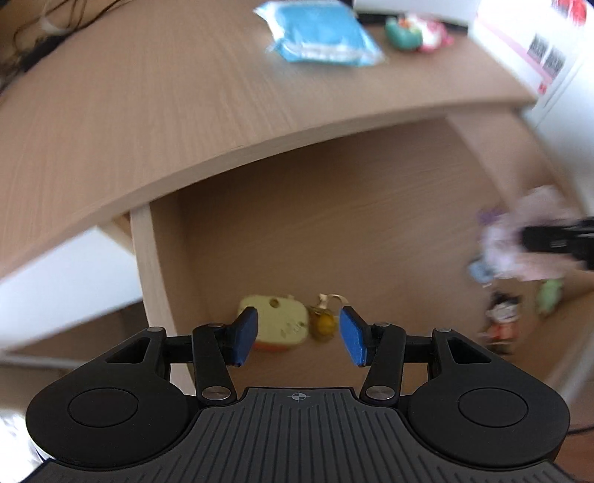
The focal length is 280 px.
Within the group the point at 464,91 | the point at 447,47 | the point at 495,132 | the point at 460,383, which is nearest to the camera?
the point at 460,383

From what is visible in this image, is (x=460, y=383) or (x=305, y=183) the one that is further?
(x=305, y=183)

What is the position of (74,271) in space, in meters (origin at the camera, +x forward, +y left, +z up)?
(0.173, 0.177, -0.018)

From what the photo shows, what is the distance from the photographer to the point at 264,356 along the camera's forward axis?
0.212m

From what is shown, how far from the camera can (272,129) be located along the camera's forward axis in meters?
0.144

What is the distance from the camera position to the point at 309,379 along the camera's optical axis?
206mm

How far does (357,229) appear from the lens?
250 mm

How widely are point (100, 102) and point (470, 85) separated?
30.5cm

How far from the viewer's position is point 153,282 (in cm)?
14.1

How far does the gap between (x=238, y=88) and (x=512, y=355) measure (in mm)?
338

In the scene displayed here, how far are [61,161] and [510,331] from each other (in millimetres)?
423

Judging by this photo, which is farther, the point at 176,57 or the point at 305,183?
the point at 305,183

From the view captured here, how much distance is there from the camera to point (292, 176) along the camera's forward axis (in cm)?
26.8

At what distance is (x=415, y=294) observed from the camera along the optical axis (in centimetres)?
23.1

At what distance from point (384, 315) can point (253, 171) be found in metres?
0.183

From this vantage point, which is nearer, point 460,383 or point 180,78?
point 460,383

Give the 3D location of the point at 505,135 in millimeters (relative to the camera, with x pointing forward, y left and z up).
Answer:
(257, -267, 145)

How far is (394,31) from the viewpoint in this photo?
0.168 m

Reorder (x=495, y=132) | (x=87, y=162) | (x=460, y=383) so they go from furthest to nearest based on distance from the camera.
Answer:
(x=495, y=132), (x=87, y=162), (x=460, y=383)

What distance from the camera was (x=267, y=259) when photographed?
0.240 meters

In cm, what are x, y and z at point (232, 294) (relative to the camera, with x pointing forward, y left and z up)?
(22.9, 5.2, -3.8)

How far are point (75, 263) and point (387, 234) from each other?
0.266 meters

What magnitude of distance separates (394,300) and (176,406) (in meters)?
0.209
